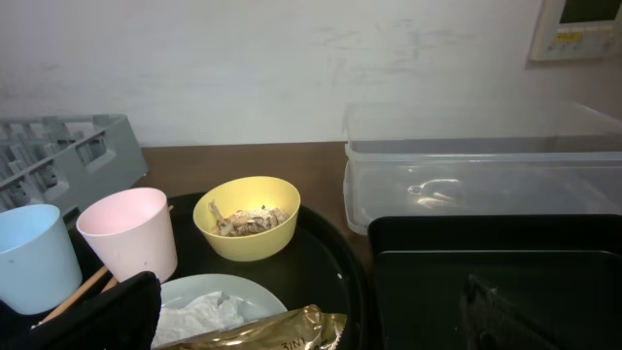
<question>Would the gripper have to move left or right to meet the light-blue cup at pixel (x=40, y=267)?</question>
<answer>From the hand's current position, the light-blue cup at pixel (x=40, y=267) is to the left.</answer>
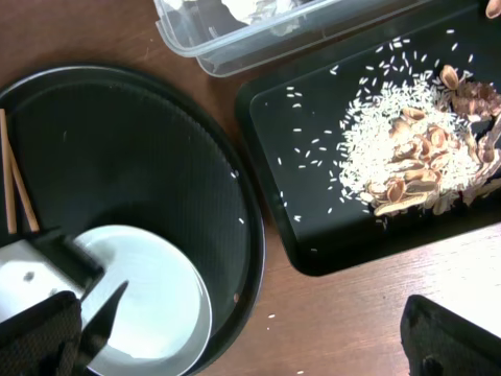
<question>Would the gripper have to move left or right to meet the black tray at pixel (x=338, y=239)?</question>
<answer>From the hand's current position, the black tray at pixel (x=338, y=239) is to the right.</answer>
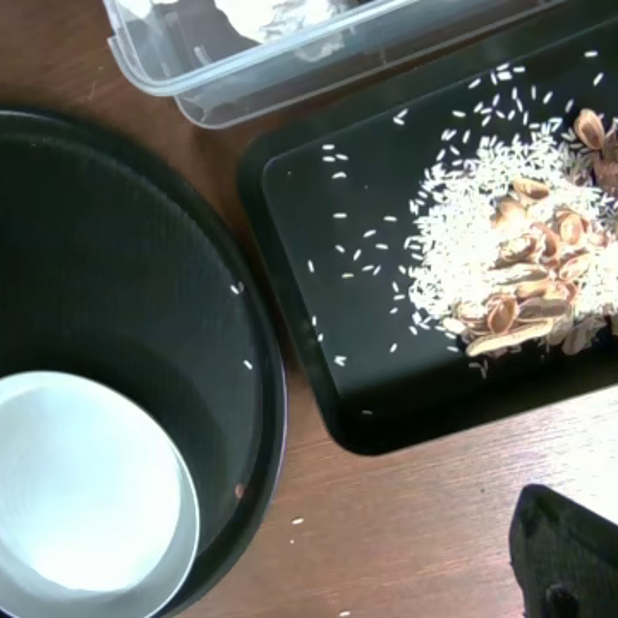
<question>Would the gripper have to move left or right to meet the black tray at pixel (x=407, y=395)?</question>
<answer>From the hand's current position, the black tray at pixel (x=407, y=395) is to the right.</answer>
